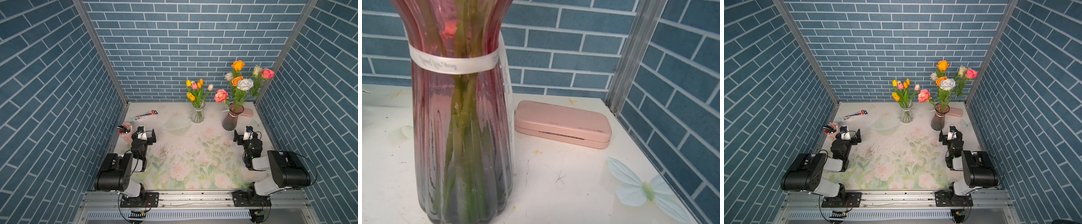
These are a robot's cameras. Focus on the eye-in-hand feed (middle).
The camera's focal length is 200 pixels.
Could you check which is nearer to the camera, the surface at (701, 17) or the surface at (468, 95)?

surface at (468, 95)

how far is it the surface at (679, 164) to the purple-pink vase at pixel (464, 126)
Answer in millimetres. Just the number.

390

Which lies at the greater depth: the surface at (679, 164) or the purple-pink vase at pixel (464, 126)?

surface at (679, 164)

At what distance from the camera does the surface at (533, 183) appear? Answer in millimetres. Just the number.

267

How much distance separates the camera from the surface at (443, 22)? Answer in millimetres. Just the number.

111

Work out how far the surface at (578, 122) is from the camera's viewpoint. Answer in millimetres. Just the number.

360

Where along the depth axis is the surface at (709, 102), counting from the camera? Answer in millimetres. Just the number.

342

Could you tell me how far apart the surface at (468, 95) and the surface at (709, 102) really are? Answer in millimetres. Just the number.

368

